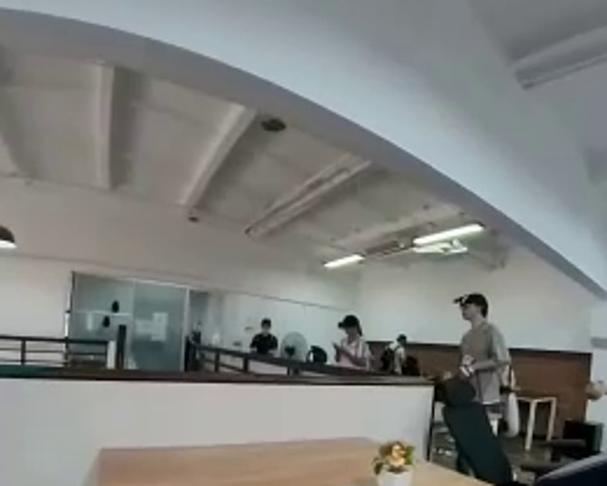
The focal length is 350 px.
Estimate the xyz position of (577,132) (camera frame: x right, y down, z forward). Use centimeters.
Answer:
(250.4, -126.5, 287.8)

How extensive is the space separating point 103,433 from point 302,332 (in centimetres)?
569.7

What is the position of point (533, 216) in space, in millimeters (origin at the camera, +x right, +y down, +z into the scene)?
(1696, -302, 2387)

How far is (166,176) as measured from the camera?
586.0 cm

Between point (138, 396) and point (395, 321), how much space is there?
5.658 meters

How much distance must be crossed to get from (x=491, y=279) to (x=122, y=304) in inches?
247.47

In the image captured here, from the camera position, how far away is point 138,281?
6.284 meters

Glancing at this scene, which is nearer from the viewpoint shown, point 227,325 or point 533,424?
point 533,424

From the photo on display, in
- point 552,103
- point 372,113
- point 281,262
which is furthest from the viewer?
point 281,262

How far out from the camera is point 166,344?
6.160 meters

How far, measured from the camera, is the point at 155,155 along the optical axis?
5.359 meters

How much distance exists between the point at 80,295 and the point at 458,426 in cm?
649.1

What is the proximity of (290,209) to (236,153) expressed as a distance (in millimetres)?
1259

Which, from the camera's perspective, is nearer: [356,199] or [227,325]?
[356,199]

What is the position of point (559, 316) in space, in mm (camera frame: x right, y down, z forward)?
(3456, 812, 3957)

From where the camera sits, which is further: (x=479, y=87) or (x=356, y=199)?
(x=356, y=199)

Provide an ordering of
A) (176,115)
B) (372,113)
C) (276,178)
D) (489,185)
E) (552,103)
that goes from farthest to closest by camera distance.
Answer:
(276,178) → (176,115) → (552,103) → (489,185) → (372,113)

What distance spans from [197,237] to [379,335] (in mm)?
3780

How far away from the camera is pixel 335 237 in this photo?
6.622 metres

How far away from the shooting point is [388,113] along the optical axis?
183.4 cm

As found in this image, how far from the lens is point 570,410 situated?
328.9cm

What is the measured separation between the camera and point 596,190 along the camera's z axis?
3243 mm

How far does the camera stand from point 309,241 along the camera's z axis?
282.19 inches
